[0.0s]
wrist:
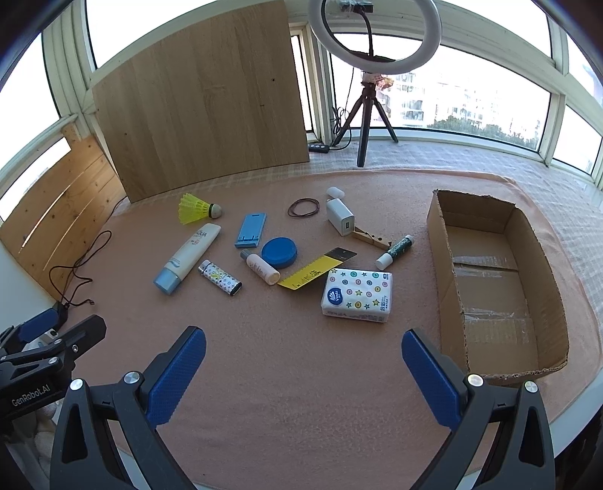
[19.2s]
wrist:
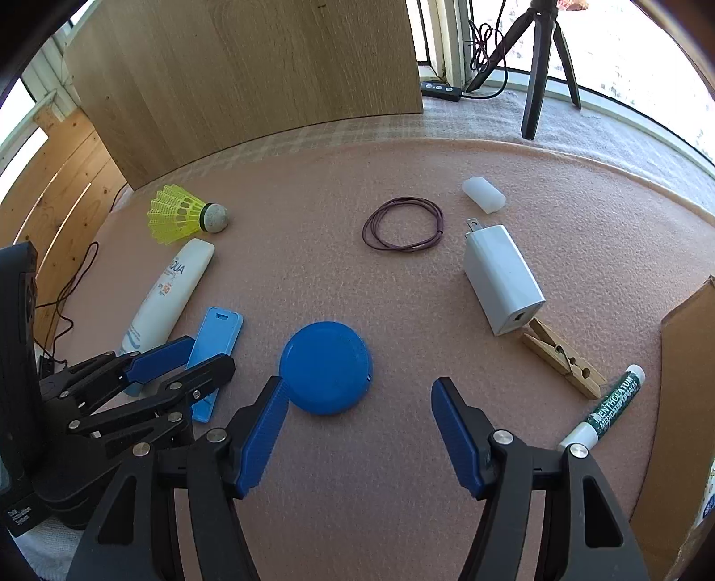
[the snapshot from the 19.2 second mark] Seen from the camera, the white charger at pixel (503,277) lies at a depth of 11cm.
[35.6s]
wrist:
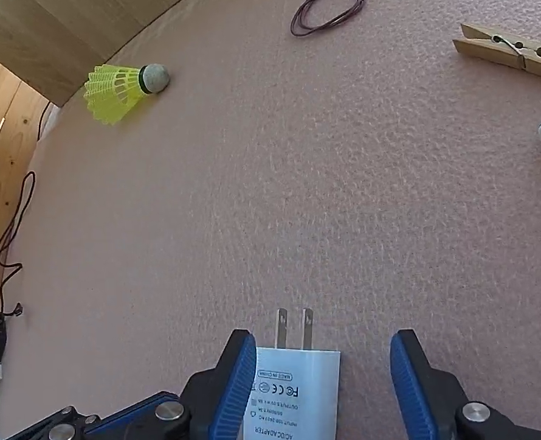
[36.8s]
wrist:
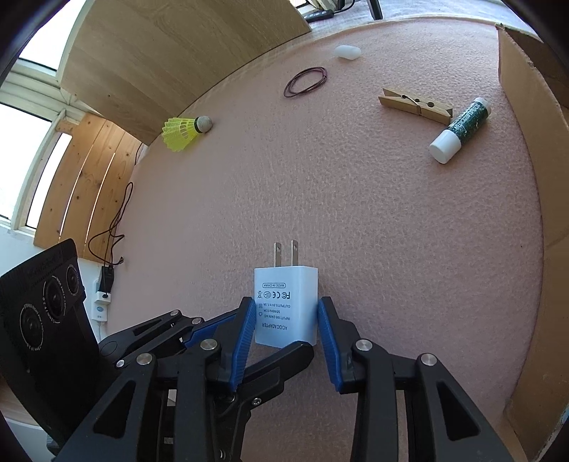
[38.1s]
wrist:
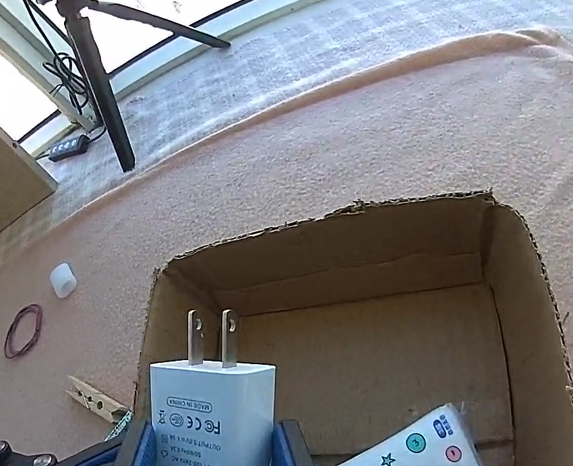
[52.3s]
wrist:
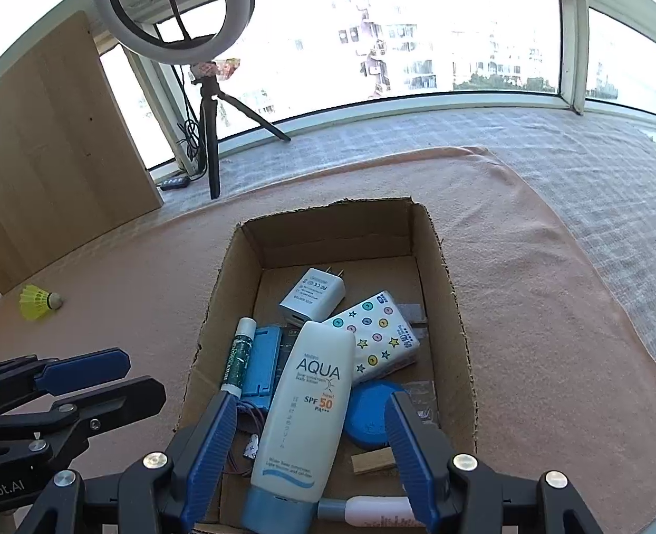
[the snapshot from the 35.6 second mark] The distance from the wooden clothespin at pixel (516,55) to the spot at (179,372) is 23cm.
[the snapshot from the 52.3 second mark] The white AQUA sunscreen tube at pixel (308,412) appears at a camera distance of 18cm.
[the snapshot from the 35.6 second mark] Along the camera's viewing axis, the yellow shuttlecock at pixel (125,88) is 31cm out.
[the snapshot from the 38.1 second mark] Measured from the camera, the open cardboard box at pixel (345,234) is 18cm away.
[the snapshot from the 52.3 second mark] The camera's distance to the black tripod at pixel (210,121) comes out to 44cm.
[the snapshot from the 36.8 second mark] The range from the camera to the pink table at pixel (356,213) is 14cm.
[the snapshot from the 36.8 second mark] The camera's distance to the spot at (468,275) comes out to 9cm.
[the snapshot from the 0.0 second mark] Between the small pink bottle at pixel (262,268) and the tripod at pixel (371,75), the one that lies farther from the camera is the tripod.
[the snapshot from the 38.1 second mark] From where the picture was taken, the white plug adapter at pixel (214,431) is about 10cm away.
